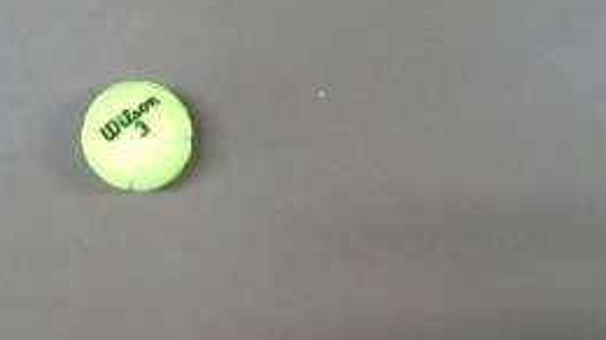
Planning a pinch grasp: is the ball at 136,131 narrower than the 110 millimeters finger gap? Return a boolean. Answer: true
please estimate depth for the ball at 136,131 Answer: 21.1 inches
